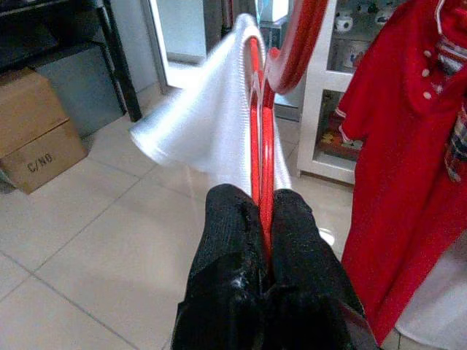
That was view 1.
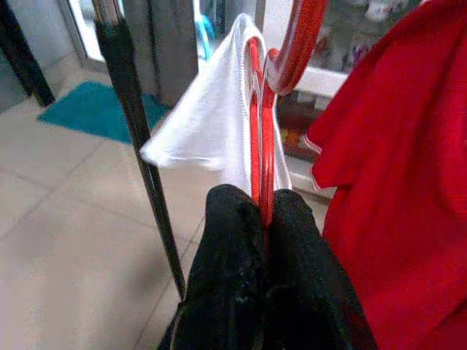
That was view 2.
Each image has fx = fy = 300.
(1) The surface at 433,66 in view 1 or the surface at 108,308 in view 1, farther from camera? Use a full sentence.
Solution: As for the surface at 433,66 in view 1 and the surface at 108,308 in view 1, the farther away is the surface at 108,308 in view 1.
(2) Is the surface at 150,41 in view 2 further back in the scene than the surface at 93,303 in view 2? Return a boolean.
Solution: True
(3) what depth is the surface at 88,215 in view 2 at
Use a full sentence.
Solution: The surface at 88,215 in view 2 appears at a camera distance of 964 mm.
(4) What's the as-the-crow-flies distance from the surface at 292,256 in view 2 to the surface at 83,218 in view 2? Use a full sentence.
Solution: The distance separating the surface at 292,256 in view 2 and the surface at 83,218 in view 2 is roughly 1038 mm.
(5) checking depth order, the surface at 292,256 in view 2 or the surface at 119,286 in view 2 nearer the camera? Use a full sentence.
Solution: Weighing the surface at 292,256 in view 2 against the surface at 119,286 in view 2 for camera distance, the nearer is the surface at 292,256 in view 2.
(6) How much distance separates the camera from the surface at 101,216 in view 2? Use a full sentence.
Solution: The distance from the camera to the surface at 101,216 in view 2 is 962 mm.
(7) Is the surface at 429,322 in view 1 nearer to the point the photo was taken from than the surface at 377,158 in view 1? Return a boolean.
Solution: False
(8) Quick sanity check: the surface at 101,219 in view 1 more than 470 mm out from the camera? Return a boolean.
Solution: True
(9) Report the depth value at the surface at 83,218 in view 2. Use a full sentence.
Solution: The distance from the camera to the surface at 83,218 in view 2 is 958 mm.
